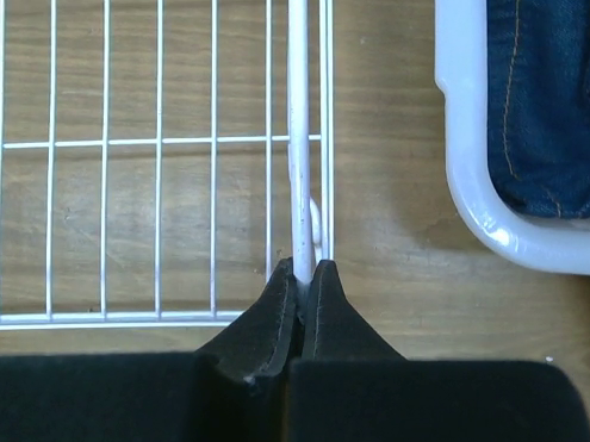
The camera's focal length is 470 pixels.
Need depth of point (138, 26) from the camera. 274 millimeters
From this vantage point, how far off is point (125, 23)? 275 millimeters
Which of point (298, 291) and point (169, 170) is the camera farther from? Point (169, 170)
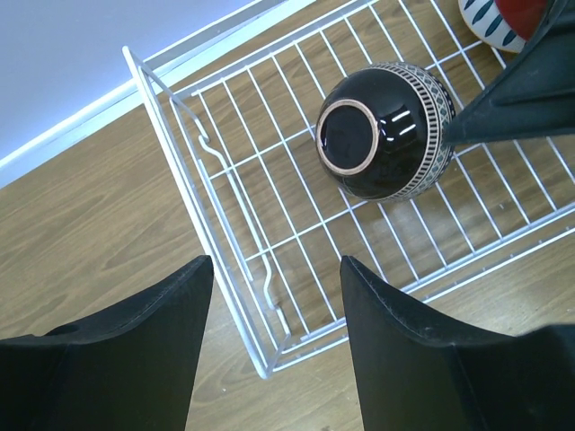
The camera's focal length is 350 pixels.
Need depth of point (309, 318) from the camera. 353 millimeters
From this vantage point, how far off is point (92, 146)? 400 millimeters
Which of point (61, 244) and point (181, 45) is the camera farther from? Point (61, 244)
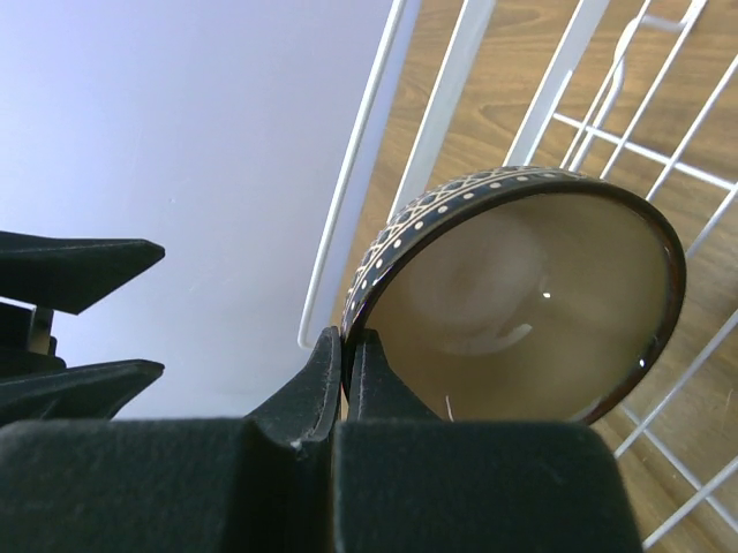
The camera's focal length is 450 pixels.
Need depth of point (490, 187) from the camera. 120 millimeters
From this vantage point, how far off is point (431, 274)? 168 millimeters
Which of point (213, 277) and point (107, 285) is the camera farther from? Point (213, 277)
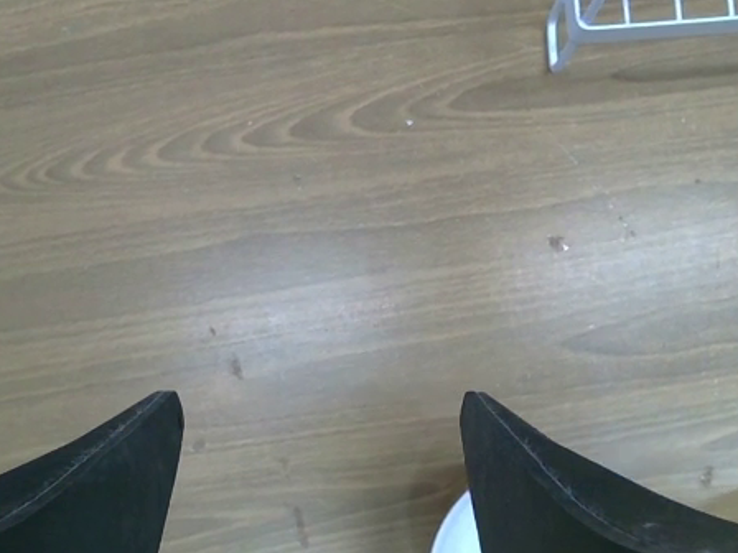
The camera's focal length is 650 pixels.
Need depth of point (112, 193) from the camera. 371 millimeters
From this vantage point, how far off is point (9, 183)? 371 millimeters
